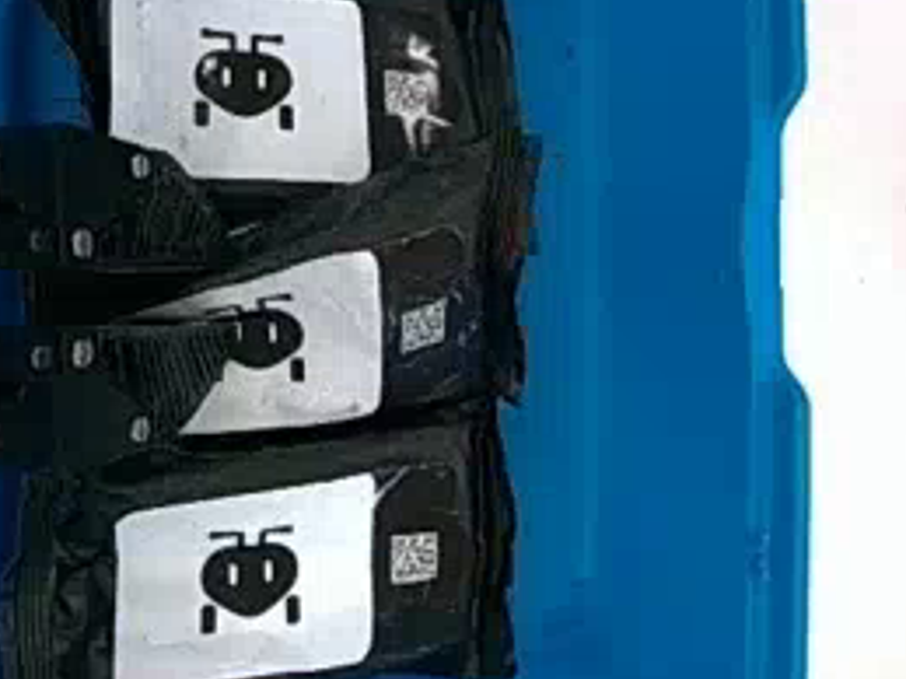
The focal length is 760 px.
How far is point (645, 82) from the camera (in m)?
0.26
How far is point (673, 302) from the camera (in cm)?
24.4
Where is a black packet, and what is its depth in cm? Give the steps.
Location: (253, 568)
Endpoints: (10, 584), (511, 540)
Span in the image = sqrt((511 - 10)^2 + (584 - 540)^2) = 503 px
True span: about 13.2 cm
Depth = focal length * true span / span in the image = 760 * 13.2 / 503 = 19.9 cm
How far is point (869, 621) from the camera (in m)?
0.32
